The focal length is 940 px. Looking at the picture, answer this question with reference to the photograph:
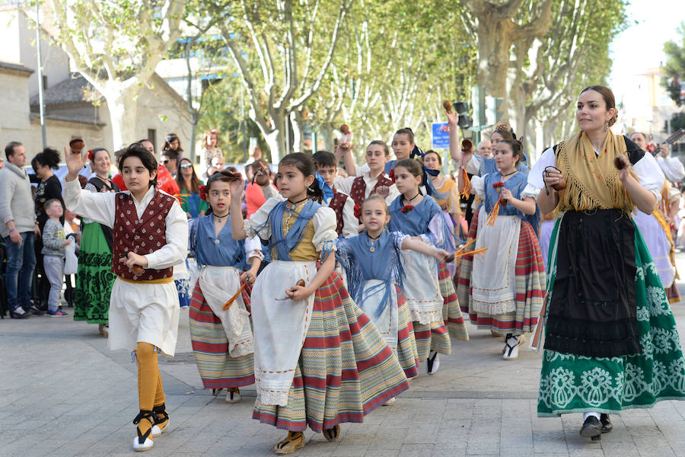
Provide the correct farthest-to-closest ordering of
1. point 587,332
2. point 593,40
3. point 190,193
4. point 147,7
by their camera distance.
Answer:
point 593,40 → point 147,7 → point 190,193 → point 587,332

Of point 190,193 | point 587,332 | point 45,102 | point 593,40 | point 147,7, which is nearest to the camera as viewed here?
point 587,332

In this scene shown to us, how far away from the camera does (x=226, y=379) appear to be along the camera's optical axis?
22.7 feet

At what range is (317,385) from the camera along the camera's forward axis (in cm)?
540

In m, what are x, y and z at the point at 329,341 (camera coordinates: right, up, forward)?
(-0.07, -0.66, 5.50)

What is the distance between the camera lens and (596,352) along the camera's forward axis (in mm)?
5340

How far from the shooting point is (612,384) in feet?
17.4

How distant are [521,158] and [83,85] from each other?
160 feet

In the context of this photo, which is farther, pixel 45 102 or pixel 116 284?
pixel 45 102

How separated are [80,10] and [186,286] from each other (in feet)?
43.2

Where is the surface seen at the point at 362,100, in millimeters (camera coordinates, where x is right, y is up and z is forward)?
(880, 5560, 40938)

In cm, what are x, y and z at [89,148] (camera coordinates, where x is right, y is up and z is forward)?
(-1269, 403, 4706)

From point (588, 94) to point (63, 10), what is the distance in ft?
57.2

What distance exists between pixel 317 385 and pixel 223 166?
6949 mm

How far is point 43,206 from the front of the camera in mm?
12414

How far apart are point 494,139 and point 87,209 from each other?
403cm

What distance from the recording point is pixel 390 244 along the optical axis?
273 inches

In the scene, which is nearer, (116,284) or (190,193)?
(116,284)

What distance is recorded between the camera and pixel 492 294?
8.52 metres

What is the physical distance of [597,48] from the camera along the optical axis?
39.1 meters

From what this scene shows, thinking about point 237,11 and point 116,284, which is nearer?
point 116,284

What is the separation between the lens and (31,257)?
12.0m

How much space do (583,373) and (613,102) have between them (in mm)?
1608
